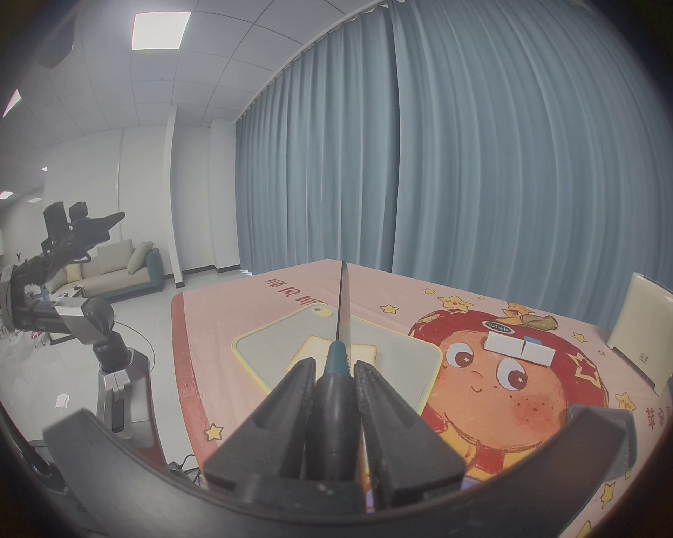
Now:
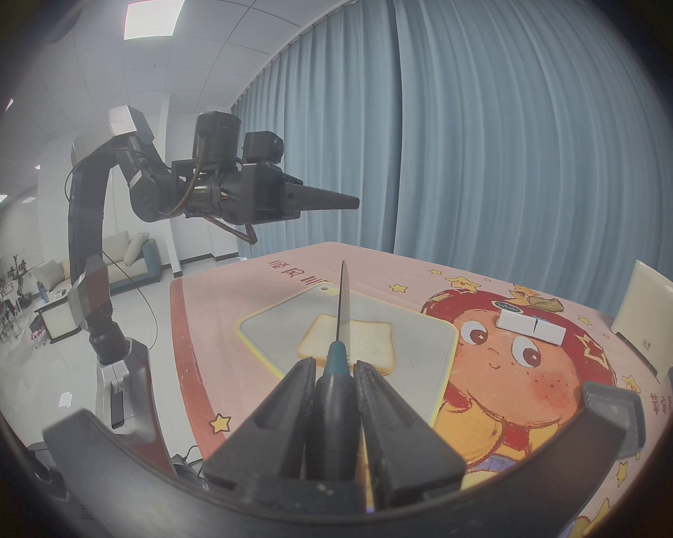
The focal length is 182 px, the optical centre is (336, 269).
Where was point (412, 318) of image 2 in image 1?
[398, 341]
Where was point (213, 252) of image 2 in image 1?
[215, 264]
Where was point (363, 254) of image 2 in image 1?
[359, 272]
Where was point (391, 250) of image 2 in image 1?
[389, 267]
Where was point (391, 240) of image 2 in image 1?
[389, 257]
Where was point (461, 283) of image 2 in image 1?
[453, 303]
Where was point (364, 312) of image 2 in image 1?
[352, 334]
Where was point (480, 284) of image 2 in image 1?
[473, 303]
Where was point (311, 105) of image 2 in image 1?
[312, 123]
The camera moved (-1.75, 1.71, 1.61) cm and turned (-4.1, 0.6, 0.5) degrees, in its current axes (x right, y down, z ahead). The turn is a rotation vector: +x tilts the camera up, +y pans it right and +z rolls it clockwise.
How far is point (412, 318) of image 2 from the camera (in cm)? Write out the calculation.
In image 1: (398, 341)
Lens distortion: small
Corrected for the turn = (398, 341) rotated by (4.1, -0.6, -0.5) degrees = (395, 326)
Parallax in x = 395 - 412 = -17 px
Pixels from centre = 395 - 336 = 59 px
Depth = (focal length * move right - pixels from centre * move ahead) / parallax = (182 * (-1.75) - 59 * 1.61) / (-17) = (-318.5 - 94.99) / (-17) = -413.49 / (-17) = 24.3 cm
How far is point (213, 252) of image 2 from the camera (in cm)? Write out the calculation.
In image 1: (215, 264)
Lens distortion: too large to triangulate
Depth: about 297.1 cm
